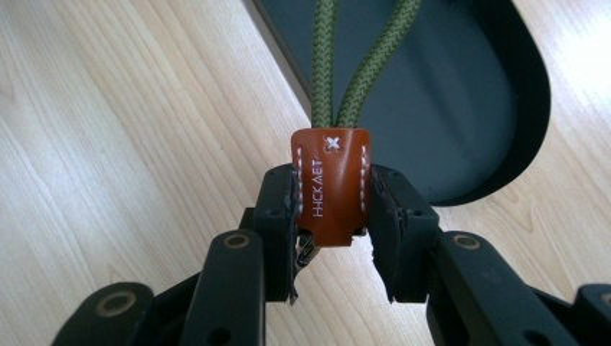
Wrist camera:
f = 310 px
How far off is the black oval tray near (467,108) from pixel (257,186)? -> 172 mm.
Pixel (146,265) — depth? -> 221 mm.
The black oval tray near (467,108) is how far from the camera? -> 241 mm.
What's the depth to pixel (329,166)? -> 95 mm.
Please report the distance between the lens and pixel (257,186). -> 229 mm.
